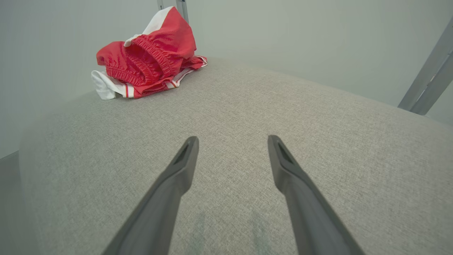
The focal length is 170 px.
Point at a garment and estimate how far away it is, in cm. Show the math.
Location: (148, 61)
Opposite edges: (99, 94), (192, 33)
Apparent size = sqrt((192 - 99)**2 + (94 - 33)**2) = 111 px
Real size ~ 22.6 cm
Distance = focal length * real size / apparent size = 170 * 22.6 / 111 = 34.6 cm
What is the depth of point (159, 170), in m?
0.199
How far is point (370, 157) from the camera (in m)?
0.191
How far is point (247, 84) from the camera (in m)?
0.346
